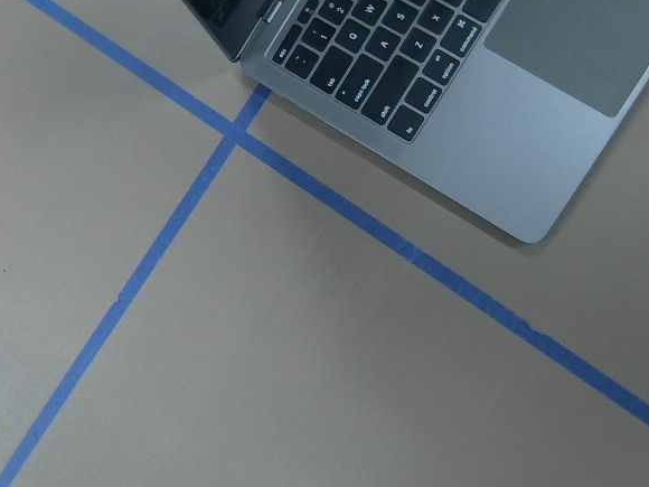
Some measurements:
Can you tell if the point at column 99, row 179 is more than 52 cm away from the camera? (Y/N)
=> N
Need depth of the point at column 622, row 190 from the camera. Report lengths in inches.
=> That's 12 in.
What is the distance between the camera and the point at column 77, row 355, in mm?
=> The depth is 340 mm.
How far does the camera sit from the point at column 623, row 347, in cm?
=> 30 cm, roughly.
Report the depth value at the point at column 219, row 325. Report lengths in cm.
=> 33 cm or so.
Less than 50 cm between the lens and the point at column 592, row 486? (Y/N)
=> Y
